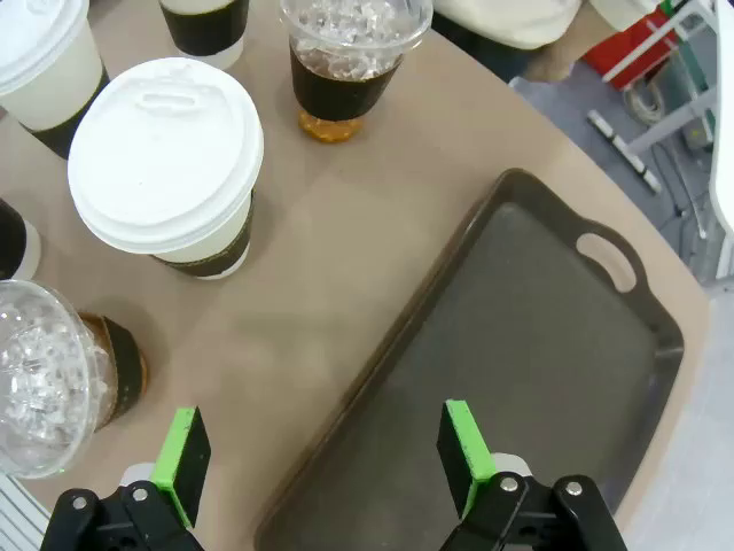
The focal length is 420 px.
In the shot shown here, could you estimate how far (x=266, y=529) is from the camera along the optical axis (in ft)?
0.845

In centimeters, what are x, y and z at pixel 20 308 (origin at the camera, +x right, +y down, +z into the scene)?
(-14.9, 1.0, 13.3)

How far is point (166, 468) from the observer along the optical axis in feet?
0.299

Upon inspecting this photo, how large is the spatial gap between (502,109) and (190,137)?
33.9cm

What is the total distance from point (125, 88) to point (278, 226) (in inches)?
7.21

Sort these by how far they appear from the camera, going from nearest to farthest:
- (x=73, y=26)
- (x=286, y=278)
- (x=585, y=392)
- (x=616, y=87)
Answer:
(x=73, y=26) < (x=286, y=278) < (x=585, y=392) < (x=616, y=87)

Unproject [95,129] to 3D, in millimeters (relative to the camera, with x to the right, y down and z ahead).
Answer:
(-114, -66, 139)

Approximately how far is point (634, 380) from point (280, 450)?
1.171 feet

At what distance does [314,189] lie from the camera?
1.081 feet

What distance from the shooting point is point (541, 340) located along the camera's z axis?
1.145 ft

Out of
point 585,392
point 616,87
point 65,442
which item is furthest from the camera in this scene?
point 616,87

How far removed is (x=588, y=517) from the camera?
0.241 feet

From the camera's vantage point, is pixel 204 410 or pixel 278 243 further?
pixel 278 243

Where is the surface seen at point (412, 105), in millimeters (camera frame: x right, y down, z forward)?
(42, -169, 362)

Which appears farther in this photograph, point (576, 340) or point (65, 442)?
point (576, 340)

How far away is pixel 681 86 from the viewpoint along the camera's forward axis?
1.860 meters

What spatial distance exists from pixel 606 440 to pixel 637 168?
175.3 centimetres

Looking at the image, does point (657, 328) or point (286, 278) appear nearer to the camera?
point (286, 278)

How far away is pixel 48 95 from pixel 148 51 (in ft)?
0.604

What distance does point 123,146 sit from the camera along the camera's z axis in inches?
5.54

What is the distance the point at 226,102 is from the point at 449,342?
0.248 meters

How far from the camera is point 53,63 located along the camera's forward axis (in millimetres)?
155

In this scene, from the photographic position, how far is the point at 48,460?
12.2cm
